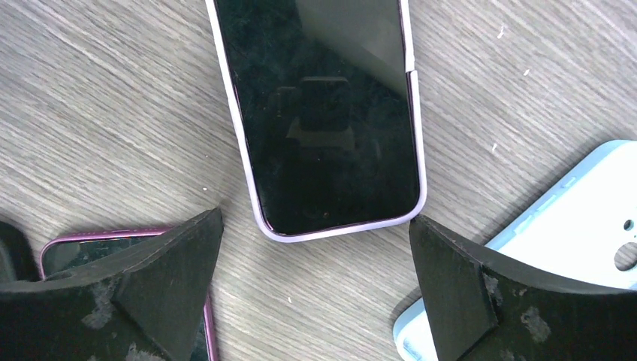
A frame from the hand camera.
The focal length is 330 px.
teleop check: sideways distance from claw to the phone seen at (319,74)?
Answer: Right: 0.3 centimeters
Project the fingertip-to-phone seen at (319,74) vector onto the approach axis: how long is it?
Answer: 3.3 centimeters
